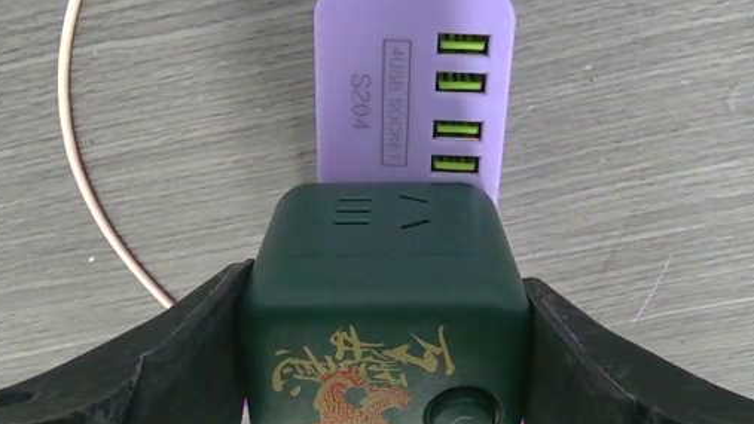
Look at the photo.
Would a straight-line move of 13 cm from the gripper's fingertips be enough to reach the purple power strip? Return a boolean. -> true
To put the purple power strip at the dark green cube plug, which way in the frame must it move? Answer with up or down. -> down
